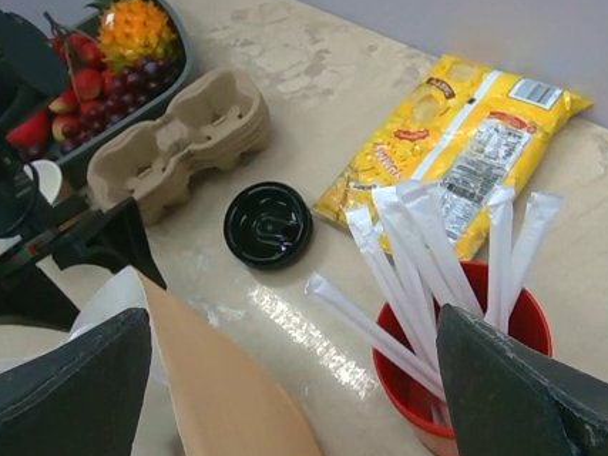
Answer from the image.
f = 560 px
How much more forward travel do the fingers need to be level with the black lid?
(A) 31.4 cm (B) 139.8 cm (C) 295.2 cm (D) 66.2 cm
A

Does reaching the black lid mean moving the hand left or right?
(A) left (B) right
A

